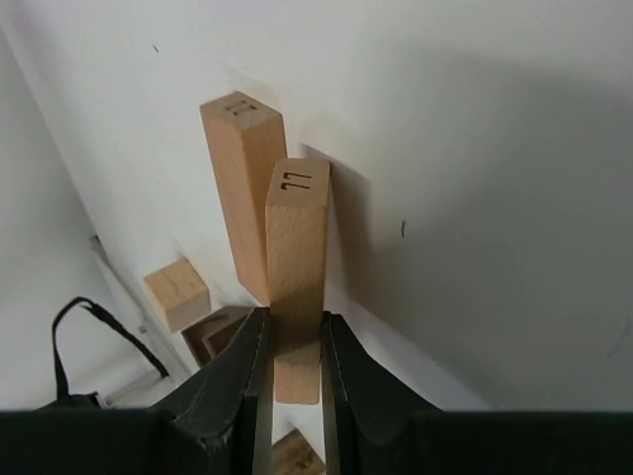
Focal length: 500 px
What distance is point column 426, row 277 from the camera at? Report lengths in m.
Approximately 0.121 m.
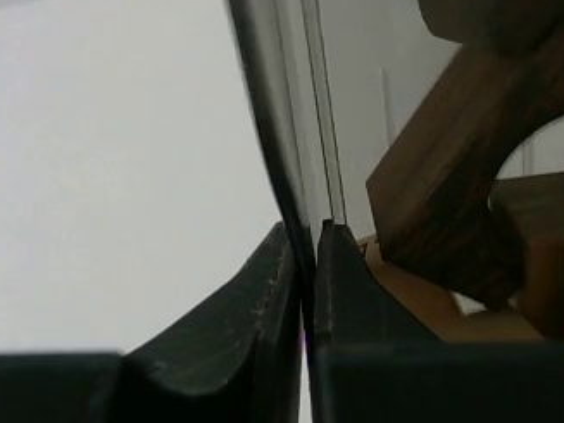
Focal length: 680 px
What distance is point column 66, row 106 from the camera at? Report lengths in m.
Approximately 0.759 m.
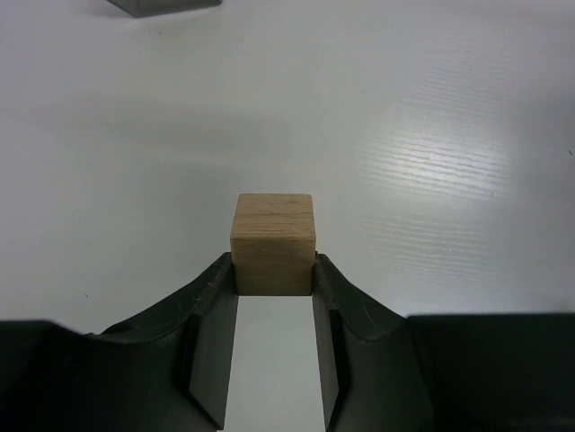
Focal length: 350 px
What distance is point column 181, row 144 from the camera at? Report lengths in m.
Approximately 0.278 m.
